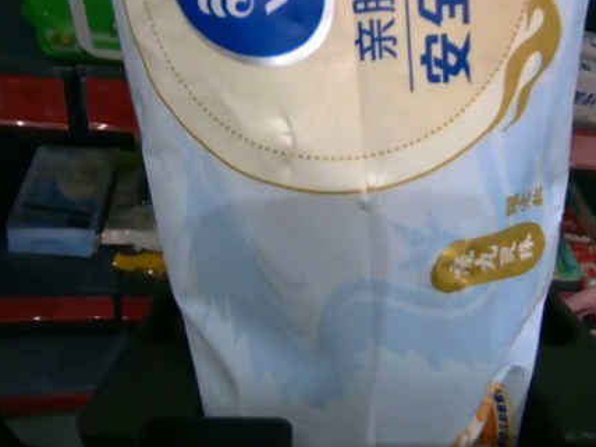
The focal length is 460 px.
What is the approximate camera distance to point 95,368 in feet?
3.332

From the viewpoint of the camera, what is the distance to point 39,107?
0.362 m

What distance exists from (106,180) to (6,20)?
386mm

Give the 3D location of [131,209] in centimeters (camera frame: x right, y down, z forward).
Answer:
(-26.3, -2.2, 72.9)

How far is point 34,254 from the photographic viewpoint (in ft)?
2.278

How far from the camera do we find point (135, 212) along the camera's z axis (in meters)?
0.727

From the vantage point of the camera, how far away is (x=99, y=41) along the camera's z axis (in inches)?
13.03

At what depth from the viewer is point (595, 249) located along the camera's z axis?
0.941m

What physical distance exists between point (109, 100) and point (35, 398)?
0.865 metres

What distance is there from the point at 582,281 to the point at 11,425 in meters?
1.195

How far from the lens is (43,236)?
68.3 centimetres

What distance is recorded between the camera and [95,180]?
0.737m

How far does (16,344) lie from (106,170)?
512 millimetres

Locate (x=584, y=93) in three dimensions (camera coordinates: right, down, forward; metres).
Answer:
(0.275, -0.125, 0.446)

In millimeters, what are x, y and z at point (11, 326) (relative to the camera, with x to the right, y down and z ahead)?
(-423, 152, 689)

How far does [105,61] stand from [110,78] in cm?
1.3

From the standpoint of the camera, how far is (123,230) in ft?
2.330
